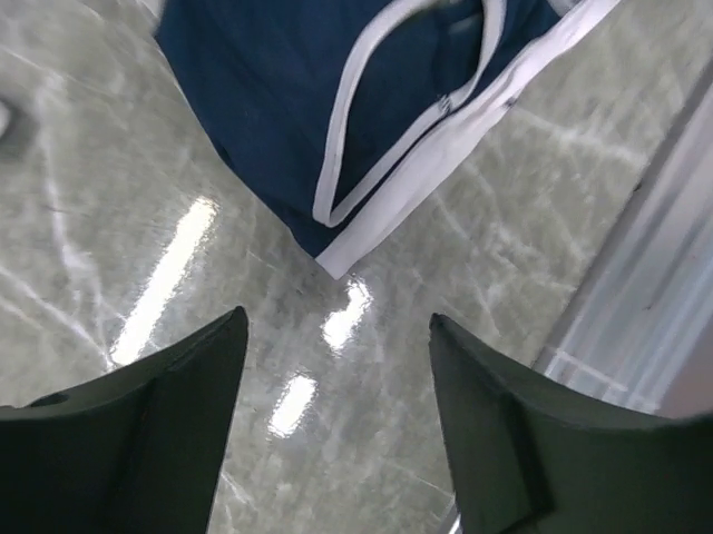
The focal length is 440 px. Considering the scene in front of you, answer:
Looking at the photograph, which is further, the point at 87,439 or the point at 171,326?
the point at 171,326

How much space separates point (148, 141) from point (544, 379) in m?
0.213

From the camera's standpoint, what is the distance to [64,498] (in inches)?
2.40

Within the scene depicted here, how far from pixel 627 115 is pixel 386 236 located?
170 mm

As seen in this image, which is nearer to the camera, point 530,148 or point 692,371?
point 530,148

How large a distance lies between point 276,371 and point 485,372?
17.5cm

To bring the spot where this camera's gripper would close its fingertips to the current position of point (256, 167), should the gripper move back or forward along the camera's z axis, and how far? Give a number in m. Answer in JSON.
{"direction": "forward", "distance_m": 0.063}

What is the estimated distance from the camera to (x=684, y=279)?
288 millimetres

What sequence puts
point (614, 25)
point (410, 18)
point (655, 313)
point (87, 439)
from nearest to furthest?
point (87, 439), point (410, 18), point (614, 25), point (655, 313)

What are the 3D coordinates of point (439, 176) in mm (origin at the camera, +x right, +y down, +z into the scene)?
(48, -54, 250)

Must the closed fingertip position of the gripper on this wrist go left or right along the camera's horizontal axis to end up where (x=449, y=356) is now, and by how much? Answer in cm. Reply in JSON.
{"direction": "right", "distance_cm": 3.2}

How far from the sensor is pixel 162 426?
8.6cm

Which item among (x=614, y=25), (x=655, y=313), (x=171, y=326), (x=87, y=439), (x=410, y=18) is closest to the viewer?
(x=87, y=439)

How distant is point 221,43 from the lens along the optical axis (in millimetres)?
202

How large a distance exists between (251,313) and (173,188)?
0.077 meters

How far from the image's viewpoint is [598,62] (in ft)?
0.844

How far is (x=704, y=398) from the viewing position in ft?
1.001

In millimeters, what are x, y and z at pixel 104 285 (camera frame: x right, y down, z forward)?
(-131, 8, 226)

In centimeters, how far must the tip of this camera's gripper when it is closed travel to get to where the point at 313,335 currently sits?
10.3

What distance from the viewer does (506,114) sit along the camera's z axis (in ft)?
0.827

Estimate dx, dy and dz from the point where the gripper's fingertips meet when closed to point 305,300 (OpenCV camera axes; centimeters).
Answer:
(-2.2, 0.0, 9.6)

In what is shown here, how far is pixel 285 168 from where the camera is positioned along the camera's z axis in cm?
21.0

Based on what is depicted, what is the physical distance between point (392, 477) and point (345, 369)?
78mm

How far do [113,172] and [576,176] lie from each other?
26.2cm

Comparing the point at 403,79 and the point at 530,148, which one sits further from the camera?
the point at 530,148

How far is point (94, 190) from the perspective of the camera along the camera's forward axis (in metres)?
0.219

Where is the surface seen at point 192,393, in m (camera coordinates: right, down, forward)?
(-0.038, 0.029, 0.101)
